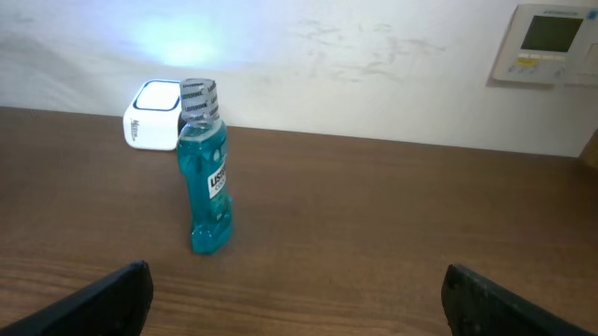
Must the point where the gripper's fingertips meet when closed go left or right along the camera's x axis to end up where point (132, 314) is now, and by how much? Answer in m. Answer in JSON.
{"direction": "left", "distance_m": 0.046}

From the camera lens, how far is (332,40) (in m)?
0.550

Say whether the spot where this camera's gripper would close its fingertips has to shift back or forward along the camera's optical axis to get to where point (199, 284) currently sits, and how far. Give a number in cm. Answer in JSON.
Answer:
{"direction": "forward", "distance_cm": 19.7}

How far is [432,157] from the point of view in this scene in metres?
0.582

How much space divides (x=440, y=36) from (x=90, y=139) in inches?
25.73

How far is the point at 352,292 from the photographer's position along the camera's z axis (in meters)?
0.297

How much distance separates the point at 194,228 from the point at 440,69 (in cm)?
51.6

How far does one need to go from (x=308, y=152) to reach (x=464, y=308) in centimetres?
48.2

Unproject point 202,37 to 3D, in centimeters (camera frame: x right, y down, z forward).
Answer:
(-17.4, -23.9, 55.8)

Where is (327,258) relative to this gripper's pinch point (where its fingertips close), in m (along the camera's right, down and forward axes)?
(0.035, 0.066, 0.239)

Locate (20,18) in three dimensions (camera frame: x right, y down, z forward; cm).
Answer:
(-50.8, -27.4, 55.4)

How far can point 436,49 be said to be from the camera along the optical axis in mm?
549

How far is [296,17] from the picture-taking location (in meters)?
0.533

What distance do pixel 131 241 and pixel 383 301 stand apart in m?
0.274

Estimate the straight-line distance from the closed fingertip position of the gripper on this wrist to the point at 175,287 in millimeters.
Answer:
237

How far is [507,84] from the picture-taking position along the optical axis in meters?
0.575

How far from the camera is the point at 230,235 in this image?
35.3 cm

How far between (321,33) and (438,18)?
0.668ft

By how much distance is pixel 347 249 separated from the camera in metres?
0.348

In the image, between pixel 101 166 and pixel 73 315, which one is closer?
pixel 73 315

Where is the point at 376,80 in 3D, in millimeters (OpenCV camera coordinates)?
(153, -166, 582)

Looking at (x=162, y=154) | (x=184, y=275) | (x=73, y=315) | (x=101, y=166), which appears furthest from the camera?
(x=162, y=154)

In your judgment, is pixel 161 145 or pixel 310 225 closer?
pixel 310 225

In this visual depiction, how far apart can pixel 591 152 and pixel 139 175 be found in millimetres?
859

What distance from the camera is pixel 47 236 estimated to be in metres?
0.329

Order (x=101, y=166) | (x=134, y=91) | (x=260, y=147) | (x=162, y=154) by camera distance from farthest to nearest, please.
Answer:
1. (x=134, y=91)
2. (x=260, y=147)
3. (x=162, y=154)
4. (x=101, y=166)

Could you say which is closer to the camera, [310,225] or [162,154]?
[310,225]
